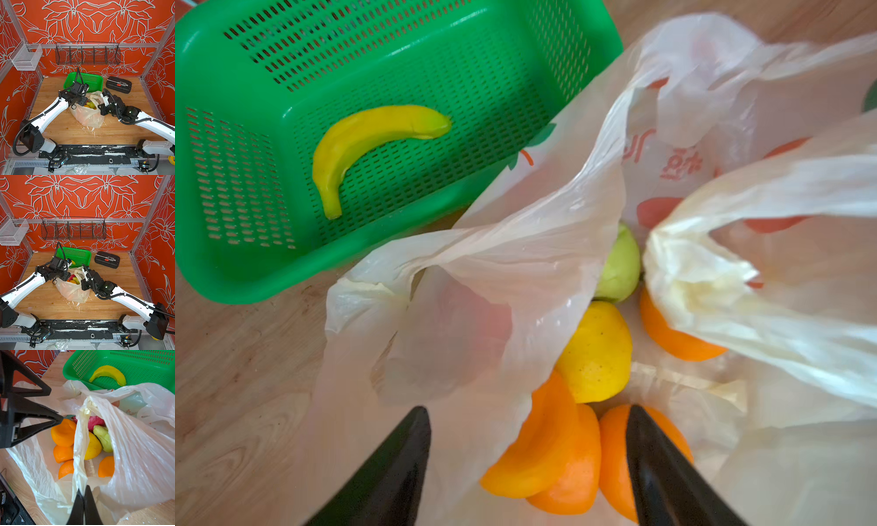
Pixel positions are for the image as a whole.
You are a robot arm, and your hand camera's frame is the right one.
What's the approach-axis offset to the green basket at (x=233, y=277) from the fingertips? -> 14.3 centimeters
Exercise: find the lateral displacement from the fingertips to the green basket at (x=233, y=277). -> 22.9 centimeters left
